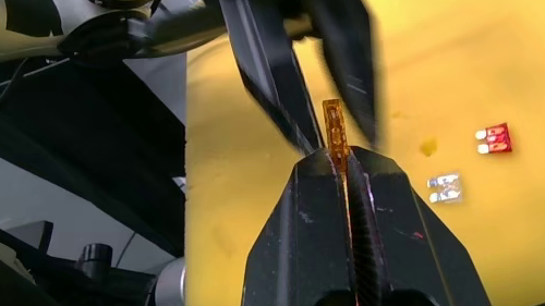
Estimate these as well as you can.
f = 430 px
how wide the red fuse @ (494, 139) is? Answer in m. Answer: Maybe 0.018 m.
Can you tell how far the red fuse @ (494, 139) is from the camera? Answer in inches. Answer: Close to 9.8 in.
